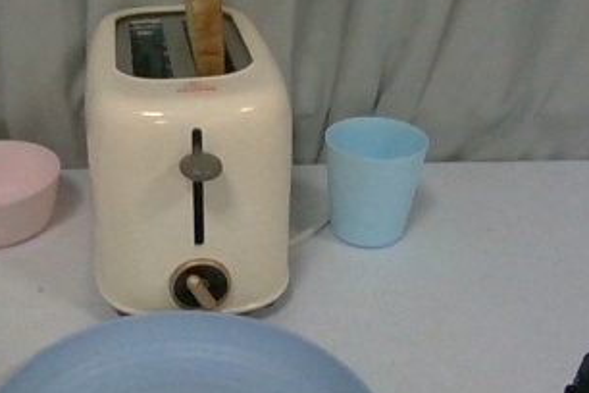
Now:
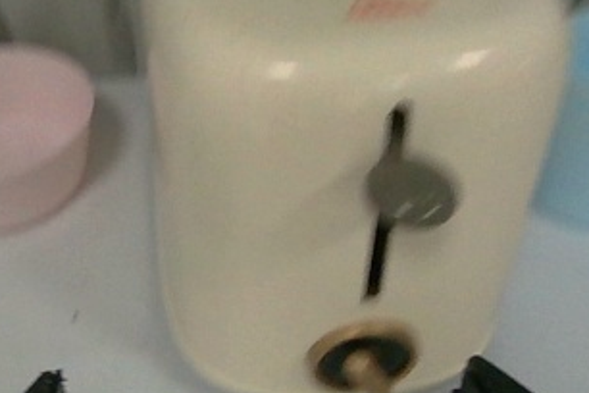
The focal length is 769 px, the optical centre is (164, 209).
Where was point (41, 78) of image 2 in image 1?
[28, 160]
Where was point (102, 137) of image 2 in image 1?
[66, 200]
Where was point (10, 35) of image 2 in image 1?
[9, 135]
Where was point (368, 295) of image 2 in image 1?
[197, 243]
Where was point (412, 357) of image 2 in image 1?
[228, 286]
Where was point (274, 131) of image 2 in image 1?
[140, 142]
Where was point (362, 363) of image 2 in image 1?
[197, 282]
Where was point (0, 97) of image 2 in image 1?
[0, 172]
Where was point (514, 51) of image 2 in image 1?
[251, 108]
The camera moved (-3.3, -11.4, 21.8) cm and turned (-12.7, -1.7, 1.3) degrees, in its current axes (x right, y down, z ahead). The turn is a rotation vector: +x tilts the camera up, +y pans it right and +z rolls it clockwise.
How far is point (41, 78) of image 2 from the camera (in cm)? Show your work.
In image 1: (28, 160)
Lens distortion: small
With the camera's turn undone = (28, 160) rotated by (12.7, 1.7, -1.3) degrees = (44, -13)
Parallax in y = -13 − 78 = -91 px
Pixels from centre = -13 − 209 = -222 px
Depth = (focal length × move down − pixels from centre × move ahead) / parallax = (769 × (-11.4) − (-222) × 21.8) / (-91) = (-8766.6 − (-4839.6)) / (-91) = -3927 / (-91) = 43.2 cm
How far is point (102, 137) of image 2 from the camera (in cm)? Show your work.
In image 1: (66, 200)
Lens distortion: small
With the camera's turn undone = (66, 200) rotated by (12.7, 1.7, -1.3) degrees = (85, 29)
Parallax in y = 29 − 137 = -108 px
Pixels from centre = 29 − 209 = -180 px
Depth = (focal length × move down − pixels from centre × move ahead) / parallax = (769 × (-11.4) − (-180) × 21.8) / (-108) = (-8766.6 − (-3924)) / (-108) = -4842.6 / (-108) = 44.8 cm
